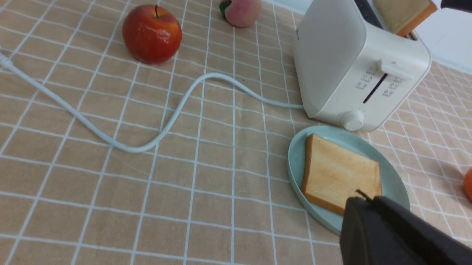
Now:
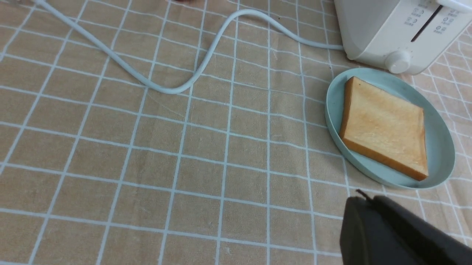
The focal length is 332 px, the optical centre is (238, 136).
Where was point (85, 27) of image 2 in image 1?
[52, 88]
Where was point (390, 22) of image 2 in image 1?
[341, 85]
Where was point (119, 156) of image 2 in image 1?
[79, 217]
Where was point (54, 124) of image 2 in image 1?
[13, 185]
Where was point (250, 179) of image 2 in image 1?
[214, 237]
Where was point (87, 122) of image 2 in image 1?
[47, 182]
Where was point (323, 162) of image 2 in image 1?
[287, 217]
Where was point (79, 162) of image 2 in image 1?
[36, 224]
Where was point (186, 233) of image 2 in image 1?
out of view
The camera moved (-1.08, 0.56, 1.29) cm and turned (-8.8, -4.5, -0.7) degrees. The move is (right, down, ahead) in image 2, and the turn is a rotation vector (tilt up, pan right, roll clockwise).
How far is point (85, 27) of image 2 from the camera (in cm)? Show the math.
In image 1: (52, 88)
Lens distortion: small
With the camera's turn undone = (52, 88) rotated by (8.8, 4.5, 0.7) degrees = (80, 35)
Shift in y = 35 − 27 = 8 px, too small to triangulate
Depth ≈ 38.4 cm
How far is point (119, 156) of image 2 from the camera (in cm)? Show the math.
In image 1: (79, 217)
Lens distortion: small
With the camera's turn undone = (79, 217) rotated by (8.8, 4.5, 0.7) degrees = (113, 161)
Shift in x = 113 − 119 = -6 px, too small to triangulate
Depth ≈ 31.3 cm
